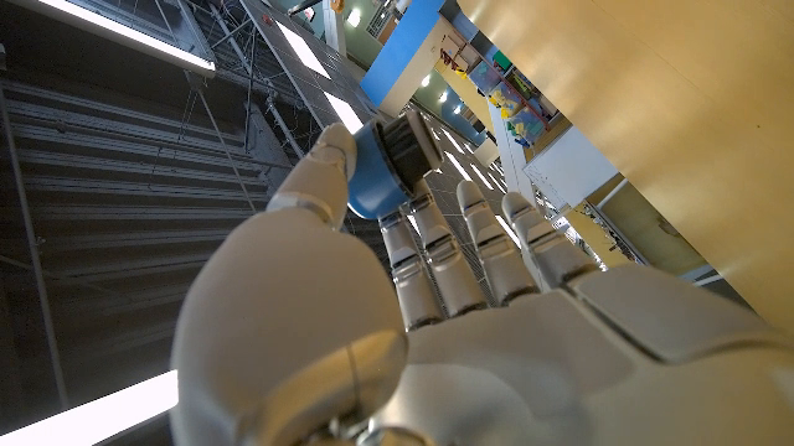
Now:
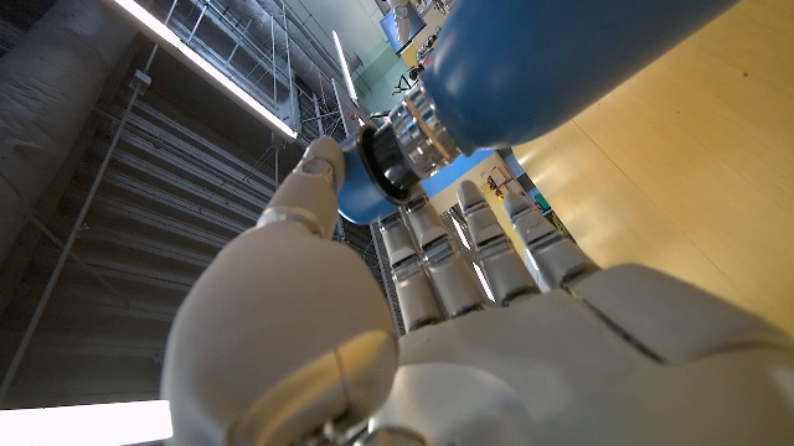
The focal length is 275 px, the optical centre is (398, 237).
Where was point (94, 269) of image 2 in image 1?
[76, 280]
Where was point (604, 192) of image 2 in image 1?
[557, 17]
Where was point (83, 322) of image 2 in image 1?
[96, 328]
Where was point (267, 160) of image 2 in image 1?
[194, 108]
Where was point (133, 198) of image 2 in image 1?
[71, 199]
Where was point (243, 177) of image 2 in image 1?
[178, 137]
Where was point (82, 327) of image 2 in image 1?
[98, 333]
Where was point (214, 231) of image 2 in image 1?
[174, 204]
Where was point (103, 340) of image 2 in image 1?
[124, 336]
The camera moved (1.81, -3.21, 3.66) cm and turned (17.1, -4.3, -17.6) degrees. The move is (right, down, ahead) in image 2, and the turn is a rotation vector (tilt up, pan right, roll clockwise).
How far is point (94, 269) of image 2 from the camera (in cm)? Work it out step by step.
In image 1: (76, 280)
Lens distortion: small
Corrected for the turn = (76, 280) rotated by (-17.1, 4.3, 17.6) degrees = (100, 265)
Disparity in x = 100 - 94 = 6 px, too small to triangulate
Depth by eye ≈ 199.5 cm
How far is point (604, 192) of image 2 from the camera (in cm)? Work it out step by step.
In image 1: (557, 17)
Lens distortion: small, but non-square pixels can throw off triangulation
Depth by eye ≈ 65.4 cm
